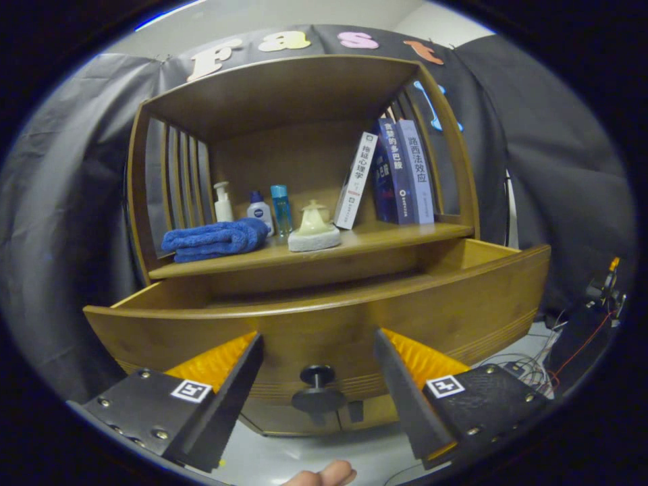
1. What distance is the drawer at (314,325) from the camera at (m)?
0.143 m.
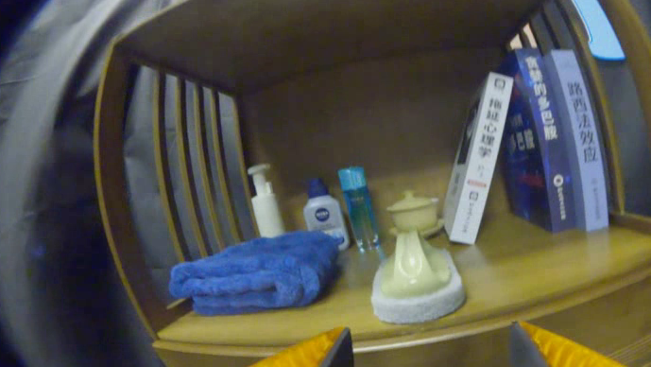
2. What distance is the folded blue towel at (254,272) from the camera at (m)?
0.284 m.
